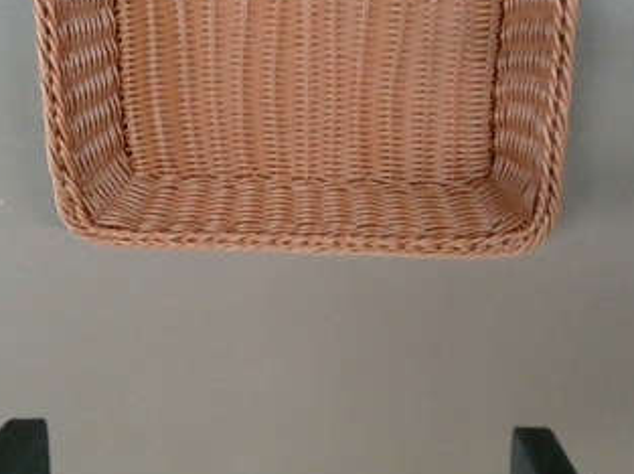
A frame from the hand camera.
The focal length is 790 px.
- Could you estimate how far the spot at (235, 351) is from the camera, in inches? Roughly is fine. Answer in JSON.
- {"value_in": 26}
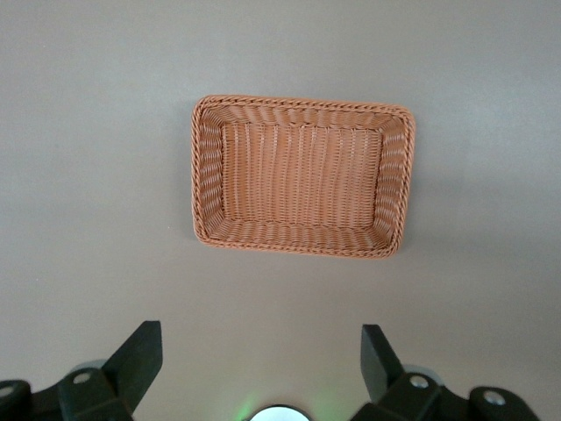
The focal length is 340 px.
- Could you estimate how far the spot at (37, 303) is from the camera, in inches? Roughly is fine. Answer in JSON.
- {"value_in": 27}
